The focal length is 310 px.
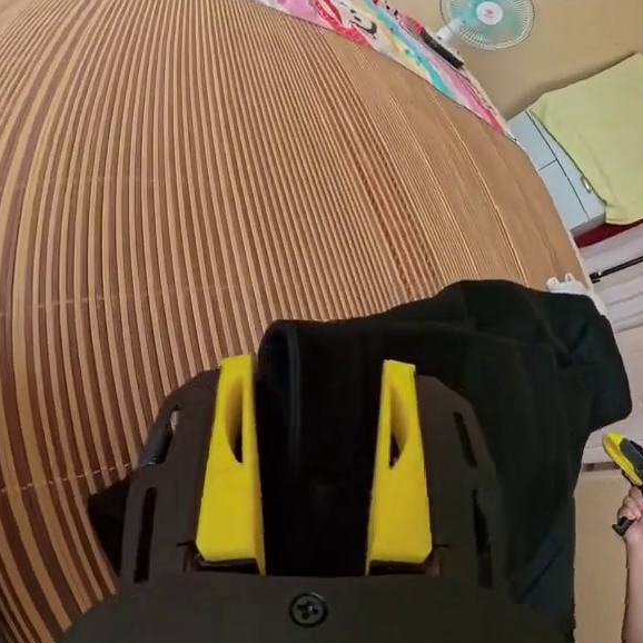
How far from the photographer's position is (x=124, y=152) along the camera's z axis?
0.230 m

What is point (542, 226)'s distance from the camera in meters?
0.850

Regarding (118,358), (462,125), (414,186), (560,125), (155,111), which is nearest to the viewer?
(118,358)

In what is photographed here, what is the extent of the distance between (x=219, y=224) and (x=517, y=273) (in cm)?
61.4

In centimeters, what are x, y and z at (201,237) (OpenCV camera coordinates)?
(-10.0, -7.2, 25.0)

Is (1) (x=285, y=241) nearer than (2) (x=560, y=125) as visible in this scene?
Yes

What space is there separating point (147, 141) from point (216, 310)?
184 mm

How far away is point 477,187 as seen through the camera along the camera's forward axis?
25.38 inches

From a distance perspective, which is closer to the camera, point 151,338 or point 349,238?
point 151,338

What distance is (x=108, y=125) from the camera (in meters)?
0.228

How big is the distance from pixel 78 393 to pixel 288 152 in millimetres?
322

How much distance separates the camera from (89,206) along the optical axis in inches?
7.89

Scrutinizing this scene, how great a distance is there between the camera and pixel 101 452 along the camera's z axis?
0.510 feet

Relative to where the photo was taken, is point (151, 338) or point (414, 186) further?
point (414, 186)

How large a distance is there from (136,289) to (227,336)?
77mm

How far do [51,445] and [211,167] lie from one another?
0.268m

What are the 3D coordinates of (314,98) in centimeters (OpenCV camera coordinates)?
(-1.2, -35.2, 43.1)

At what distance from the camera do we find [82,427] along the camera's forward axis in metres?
0.154

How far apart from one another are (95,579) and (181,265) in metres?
0.230

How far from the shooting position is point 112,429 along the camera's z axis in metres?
0.164

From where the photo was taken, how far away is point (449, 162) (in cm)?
60.9

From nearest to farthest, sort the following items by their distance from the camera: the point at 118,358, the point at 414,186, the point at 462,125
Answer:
the point at 118,358
the point at 414,186
the point at 462,125

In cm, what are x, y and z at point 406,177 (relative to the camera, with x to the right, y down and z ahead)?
(13.6, -23.6, 47.6)
